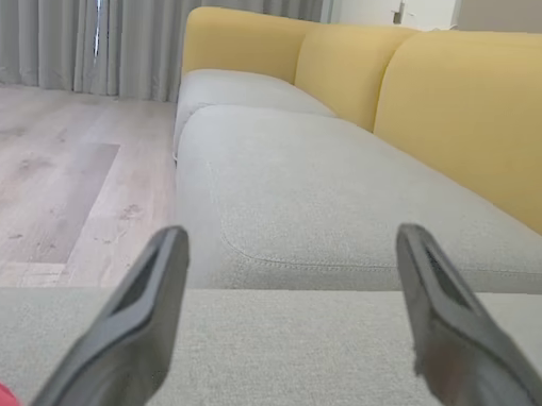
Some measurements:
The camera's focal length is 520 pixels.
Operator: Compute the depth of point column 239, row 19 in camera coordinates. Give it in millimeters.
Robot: The depth is 2735 mm.
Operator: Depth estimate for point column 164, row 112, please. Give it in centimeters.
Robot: 320.9 cm from the camera.
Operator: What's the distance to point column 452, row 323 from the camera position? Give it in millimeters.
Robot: I'd estimate 78 mm.
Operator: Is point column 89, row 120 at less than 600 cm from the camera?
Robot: Yes
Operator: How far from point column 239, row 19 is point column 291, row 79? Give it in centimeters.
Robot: About 41.2 cm, straight-line.
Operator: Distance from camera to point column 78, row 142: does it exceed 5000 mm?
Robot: No
